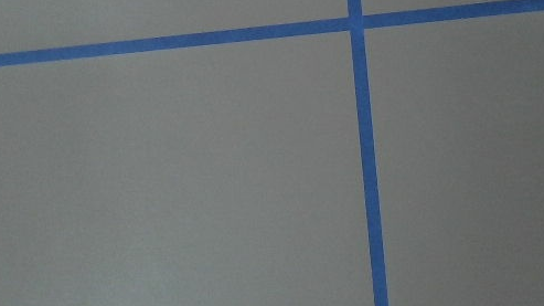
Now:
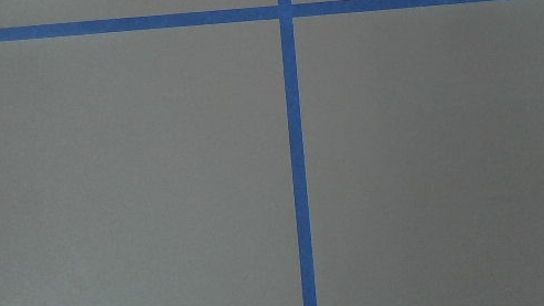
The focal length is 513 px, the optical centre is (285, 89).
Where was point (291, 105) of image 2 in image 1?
[363, 119]
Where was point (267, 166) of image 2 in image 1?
[338, 180]
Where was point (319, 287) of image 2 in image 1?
[392, 305]
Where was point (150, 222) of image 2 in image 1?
[223, 234]
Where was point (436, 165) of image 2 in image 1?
[517, 181]
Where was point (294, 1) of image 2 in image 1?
[365, 12]
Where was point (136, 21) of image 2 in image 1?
[207, 36]
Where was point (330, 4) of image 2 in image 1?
[402, 15]
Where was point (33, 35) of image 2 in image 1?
[110, 52]
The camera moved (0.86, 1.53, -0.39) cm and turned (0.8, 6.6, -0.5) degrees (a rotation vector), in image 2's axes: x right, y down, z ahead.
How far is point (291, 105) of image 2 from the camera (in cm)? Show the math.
In image 1: (363, 119)
Lens distortion: small
Without the rotation = (363, 119) rotated by (-0.8, -6.6, 0.5) degrees = (303, 126)
Parallax in y = 126 − 105 = 21 px
Pixels from centre = 126 − 89 = 37 px
Depth = (focal length × move down − pixels from centre × move ahead) ÷ parallax = (513 × 1.53 − 37 × (-0.39)) ÷ 21 = (784.89 − (-14.43)) ÷ 21 = 799.32 ÷ 21 = 38.1 cm
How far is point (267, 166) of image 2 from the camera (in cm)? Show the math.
In image 1: (338, 180)
Lens distortion: small
Without the rotation = (338, 180) rotated by (-0.8, -6.6, 0.5) degrees = (278, 187)
Parallax in y = 187 − 166 = 21 px
Pixels from centre = 187 − 89 = 98 px
Depth = (focal length × move down − pixels from centre × move ahead) ÷ parallax = (513 × 1.53 − 98 × (-0.39)) ÷ 21 = (784.89 − (-38.22)) ÷ 21 = 823.11 ÷ 21 = 39.2 cm
